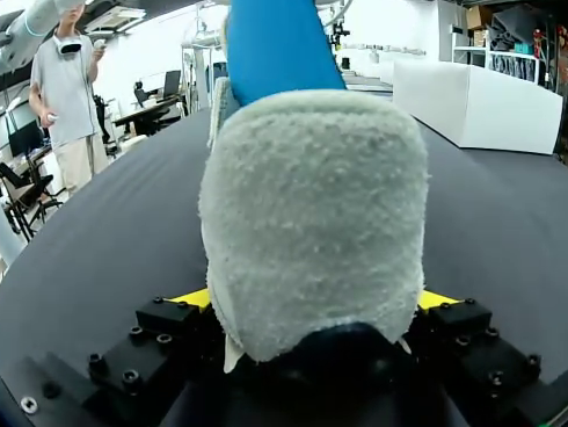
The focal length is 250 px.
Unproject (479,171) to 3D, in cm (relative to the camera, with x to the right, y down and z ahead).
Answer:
(25.9, -5.4, 24.5)

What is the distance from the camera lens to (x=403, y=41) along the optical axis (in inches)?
129.24

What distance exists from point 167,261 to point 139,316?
111 mm

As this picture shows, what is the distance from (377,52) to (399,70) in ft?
11.410

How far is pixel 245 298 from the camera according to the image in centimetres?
6.4

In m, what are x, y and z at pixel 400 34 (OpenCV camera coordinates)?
(2.063, -3.342, 3.229)

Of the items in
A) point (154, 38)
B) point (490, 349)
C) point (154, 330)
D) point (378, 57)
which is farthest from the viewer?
point (154, 38)

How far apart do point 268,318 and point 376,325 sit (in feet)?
0.100

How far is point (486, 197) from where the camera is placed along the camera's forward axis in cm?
19.5

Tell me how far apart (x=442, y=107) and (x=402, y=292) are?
437 mm

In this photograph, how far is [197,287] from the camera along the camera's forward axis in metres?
0.152

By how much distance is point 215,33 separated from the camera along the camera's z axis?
4.539 feet

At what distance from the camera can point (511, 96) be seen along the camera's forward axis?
23.3cm

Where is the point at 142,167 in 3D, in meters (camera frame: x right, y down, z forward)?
(-0.249, -0.074, 0.366)

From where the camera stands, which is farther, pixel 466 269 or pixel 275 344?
pixel 466 269

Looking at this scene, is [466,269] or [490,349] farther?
[466,269]

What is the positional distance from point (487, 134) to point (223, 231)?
0.438 meters

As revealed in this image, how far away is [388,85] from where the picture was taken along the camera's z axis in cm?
120.3

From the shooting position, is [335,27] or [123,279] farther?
[335,27]

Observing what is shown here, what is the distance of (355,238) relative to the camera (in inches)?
2.21

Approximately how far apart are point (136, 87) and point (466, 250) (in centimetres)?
484.2

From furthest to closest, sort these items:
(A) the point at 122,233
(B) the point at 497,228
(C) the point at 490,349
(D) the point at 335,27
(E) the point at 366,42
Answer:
1. (E) the point at 366,42
2. (D) the point at 335,27
3. (A) the point at 122,233
4. (B) the point at 497,228
5. (C) the point at 490,349

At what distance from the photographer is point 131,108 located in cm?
431.2
